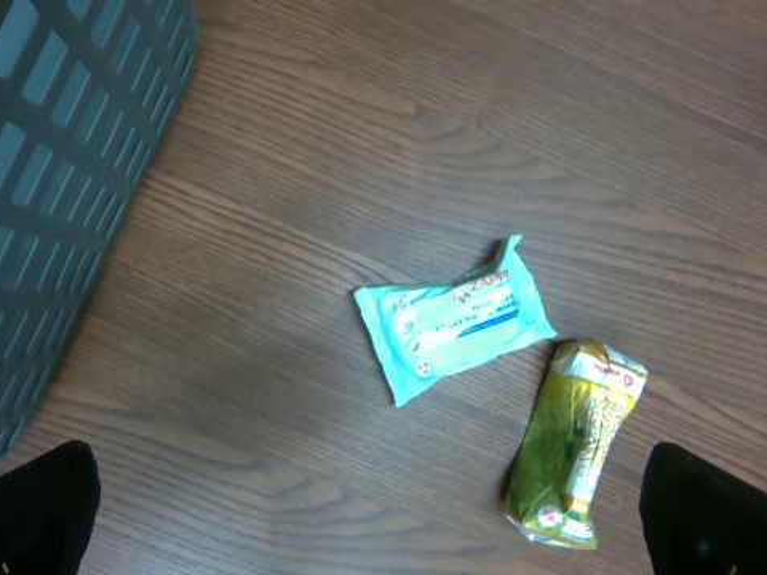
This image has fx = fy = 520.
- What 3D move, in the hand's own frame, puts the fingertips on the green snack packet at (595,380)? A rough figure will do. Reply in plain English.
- The fingertips will meet the green snack packet at (595,380) after a gripper-frame move of 0.15 meters right, 0.13 meters down and 0.21 meters forward.
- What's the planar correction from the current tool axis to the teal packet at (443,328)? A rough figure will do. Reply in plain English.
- The sideways and vertical offset from the gripper's axis to the teal packet at (443,328) is 0.05 meters right and 0.11 meters down.
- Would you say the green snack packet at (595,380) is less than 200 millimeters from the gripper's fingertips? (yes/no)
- No.
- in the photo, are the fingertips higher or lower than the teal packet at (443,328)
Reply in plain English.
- The fingertips are lower in the photo.
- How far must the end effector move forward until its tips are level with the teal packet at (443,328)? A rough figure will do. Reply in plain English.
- The axial distance from the jaws to the teal packet at (443,328) is 0.23 meters.
